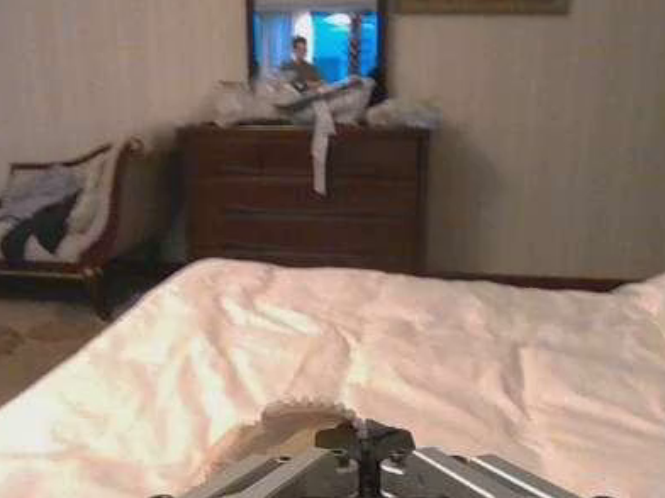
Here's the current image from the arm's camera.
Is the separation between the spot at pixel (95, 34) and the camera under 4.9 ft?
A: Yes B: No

B

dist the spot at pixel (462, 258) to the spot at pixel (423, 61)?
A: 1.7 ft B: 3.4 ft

B

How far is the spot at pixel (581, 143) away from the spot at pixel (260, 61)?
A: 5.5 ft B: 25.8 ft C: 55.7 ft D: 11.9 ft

A

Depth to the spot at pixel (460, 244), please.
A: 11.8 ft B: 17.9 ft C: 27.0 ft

A

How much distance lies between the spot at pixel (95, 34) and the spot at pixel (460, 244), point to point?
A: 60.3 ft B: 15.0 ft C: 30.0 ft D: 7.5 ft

D

